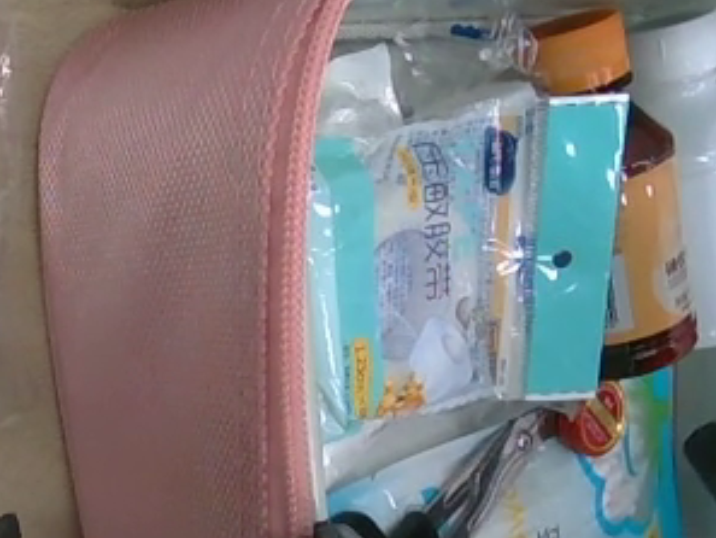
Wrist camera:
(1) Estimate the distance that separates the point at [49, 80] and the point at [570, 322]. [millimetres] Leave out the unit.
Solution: 142
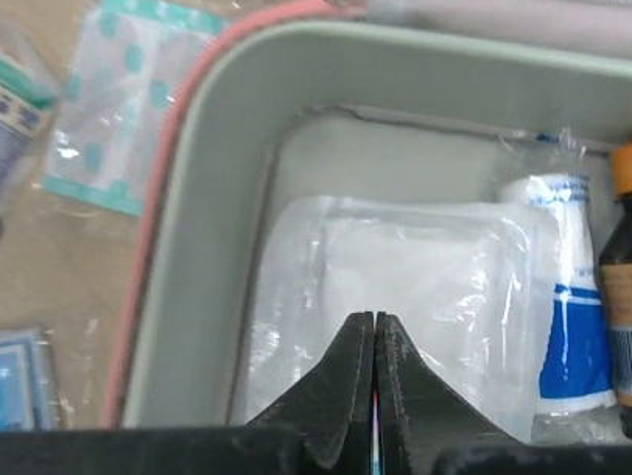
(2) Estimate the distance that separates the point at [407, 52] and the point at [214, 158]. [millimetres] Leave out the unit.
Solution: 68
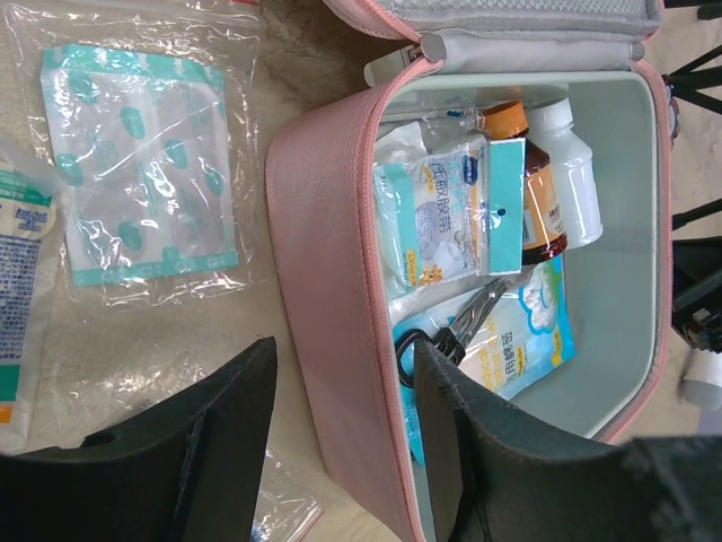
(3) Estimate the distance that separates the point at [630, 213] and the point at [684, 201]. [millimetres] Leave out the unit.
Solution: 319
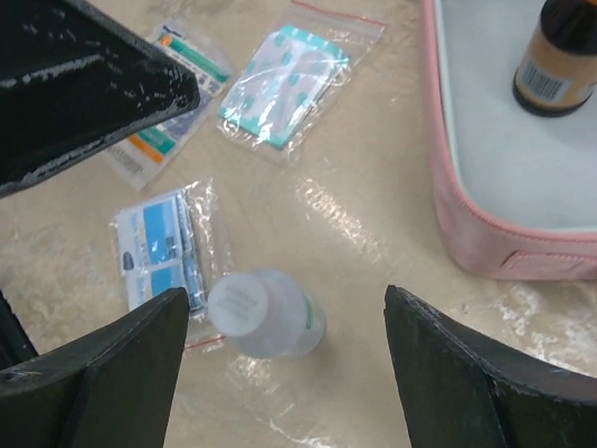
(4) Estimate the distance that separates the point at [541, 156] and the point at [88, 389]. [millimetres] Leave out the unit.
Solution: 280
